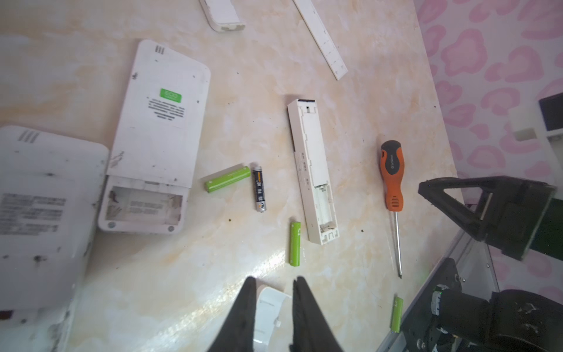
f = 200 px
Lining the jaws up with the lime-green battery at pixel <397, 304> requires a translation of 18.9 cm to the right and 20.7 cm down.
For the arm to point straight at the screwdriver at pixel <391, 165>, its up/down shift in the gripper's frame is 3.3 cm down.
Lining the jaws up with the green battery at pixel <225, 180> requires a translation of 4.2 cm to the left and 0.4 cm up.
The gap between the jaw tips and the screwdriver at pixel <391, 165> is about 27.9 cm.
